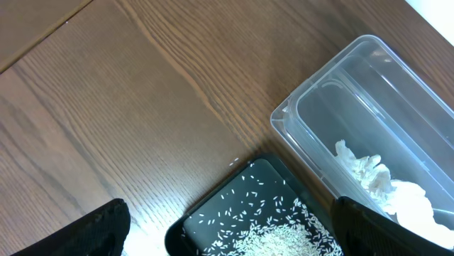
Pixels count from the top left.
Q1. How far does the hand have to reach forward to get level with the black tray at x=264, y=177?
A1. About 199 millimetres.

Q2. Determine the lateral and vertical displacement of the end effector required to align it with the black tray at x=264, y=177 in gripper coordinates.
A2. 53 millimetres right / 140 millimetres down.

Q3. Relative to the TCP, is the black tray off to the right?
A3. Yes.

